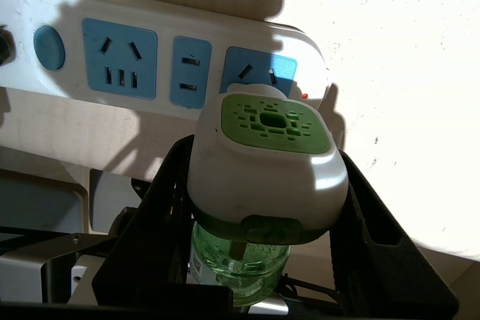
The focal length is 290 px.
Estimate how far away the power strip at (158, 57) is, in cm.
15.5
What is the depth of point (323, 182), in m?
0.09
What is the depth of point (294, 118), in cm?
10.6
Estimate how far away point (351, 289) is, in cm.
8.8
